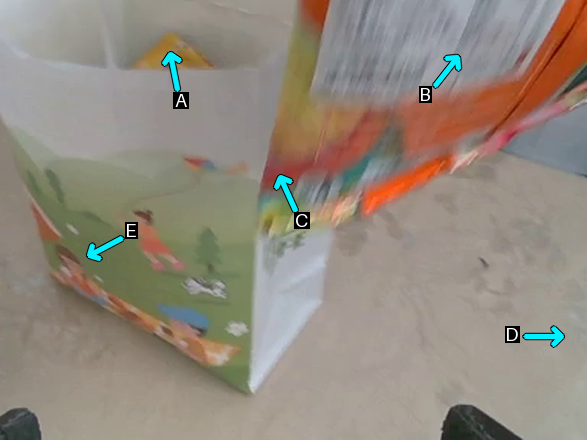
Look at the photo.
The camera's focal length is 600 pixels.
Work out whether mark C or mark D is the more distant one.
Mark D
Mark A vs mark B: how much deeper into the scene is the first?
Approx. 309 mm
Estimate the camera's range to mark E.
Approx. 381 mm
